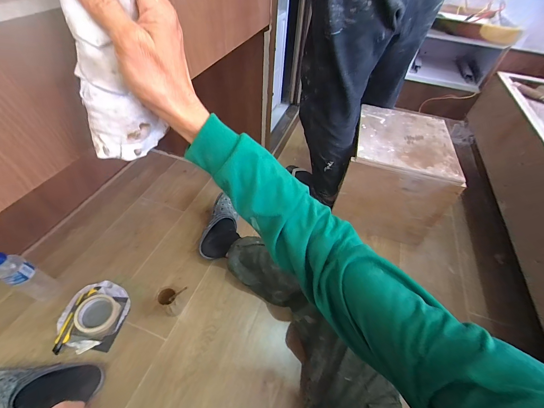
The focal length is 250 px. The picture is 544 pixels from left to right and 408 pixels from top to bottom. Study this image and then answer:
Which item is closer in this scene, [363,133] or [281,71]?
[363,133]

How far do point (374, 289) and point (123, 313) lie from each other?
71.7 cm

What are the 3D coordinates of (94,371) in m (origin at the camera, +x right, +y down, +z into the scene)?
(-0.409, 0.386, 0.579)

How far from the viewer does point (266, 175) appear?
11.14 inches

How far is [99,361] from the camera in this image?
2.072 feet

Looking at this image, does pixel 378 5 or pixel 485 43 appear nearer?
pixel 378 5

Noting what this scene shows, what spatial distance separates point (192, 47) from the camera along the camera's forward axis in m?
0.41

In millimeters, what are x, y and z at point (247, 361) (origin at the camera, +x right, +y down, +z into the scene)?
(-63, 415, 662)

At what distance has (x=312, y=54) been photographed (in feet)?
2.31

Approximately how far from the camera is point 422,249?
92.8 centimetres

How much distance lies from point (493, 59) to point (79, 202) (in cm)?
168.2

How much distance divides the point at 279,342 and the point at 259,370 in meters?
0.09

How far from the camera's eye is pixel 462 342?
20.2 cm

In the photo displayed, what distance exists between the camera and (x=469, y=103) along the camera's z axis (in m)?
1.20

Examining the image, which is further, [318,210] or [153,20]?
[318,210]

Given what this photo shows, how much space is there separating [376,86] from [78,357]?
4.029ft

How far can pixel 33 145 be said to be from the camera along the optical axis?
0.24 metres

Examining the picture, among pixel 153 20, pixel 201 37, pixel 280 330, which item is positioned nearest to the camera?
pixel 153 20

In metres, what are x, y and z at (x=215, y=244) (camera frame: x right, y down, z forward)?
(-0.183, 0.131, 0.814)

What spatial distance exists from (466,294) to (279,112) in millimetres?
1094

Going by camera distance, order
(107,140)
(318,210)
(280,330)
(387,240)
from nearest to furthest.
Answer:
1. (107,140)
2. (318,210)
3. (280,330)
4. (387,240)

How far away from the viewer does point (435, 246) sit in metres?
0.92

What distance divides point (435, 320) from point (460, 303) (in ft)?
2.58
